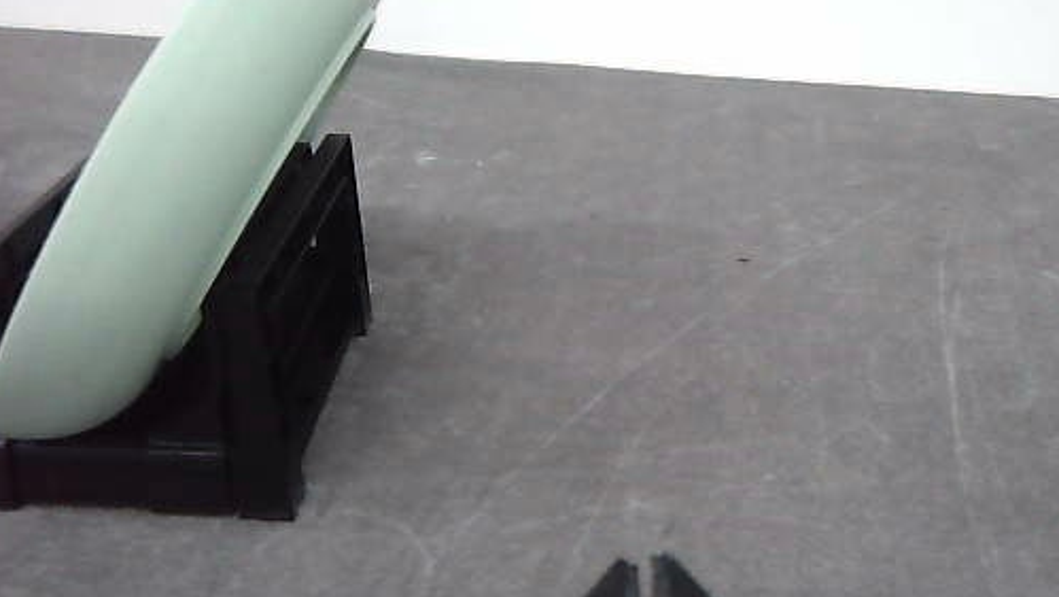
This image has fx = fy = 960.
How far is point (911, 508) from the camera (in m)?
0.315
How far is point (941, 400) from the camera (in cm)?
36.9
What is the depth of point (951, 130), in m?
0.631
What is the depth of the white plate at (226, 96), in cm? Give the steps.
Physical size ≈ 3.9 cm
Edges: (119, 107), (263, 192)
Size in pixels = √((263 − 119)² + (192 − 107)²) = 167 px
Distance from the camera = focal length × physical size ÷ size in pixels = 960 × 3.9 ÷ 167 = 22.4 cm
